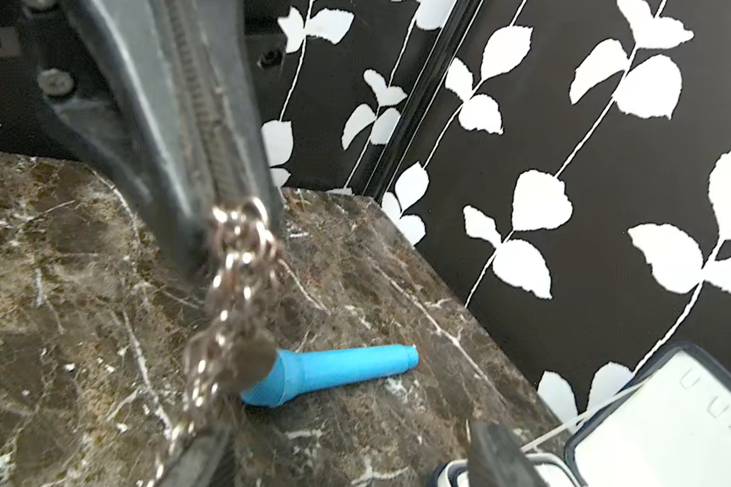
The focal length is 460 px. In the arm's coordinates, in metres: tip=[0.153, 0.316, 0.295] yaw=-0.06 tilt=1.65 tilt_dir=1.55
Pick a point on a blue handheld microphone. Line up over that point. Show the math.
Blue handheld microphone: pixel (328, 375)
Spot straight below the gripper: below the picture
Offset right in the picture ≈ 0.089 m
Offset up in the picture ≈ 0.288 m
Picture right, in the arm's axes = (cos(yaw), sin(yaw)) = (cos(-0.06), sin(-0.06)) = (0.998, -0.060)
Picture up, in the arm's axes = (-sin(yaw), cos(yaw)) = (0.060, 0.998)
Move = offset right × picture right + offset up × picture up = 0.089 × (0.998, -0.060) + 0.288 × (0.060, 0.998) = (0.106, 0.282) m
Target = tip + move = (0.153, 0.316) + (0.106, 0.282) = (0.259, 0.598) m
Distance to move = √(0.106² + 0.282²) = 0.301 m
Lined up to begin with (within 0.02 m)? 0.301 ≥ 0.02, so no
